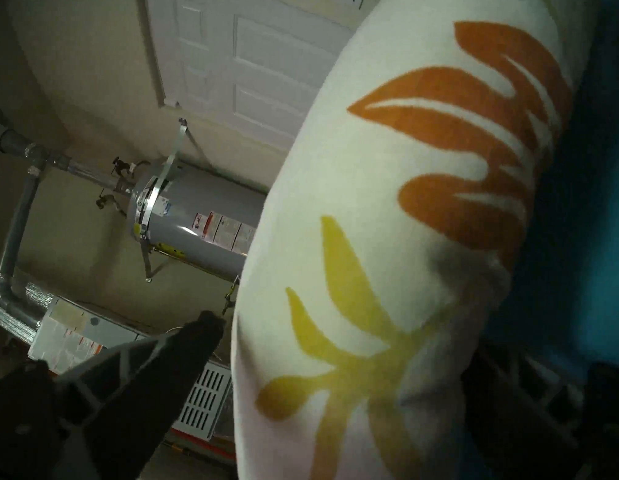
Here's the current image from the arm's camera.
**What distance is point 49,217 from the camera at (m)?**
2.064 m

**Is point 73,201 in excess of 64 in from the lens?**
yes

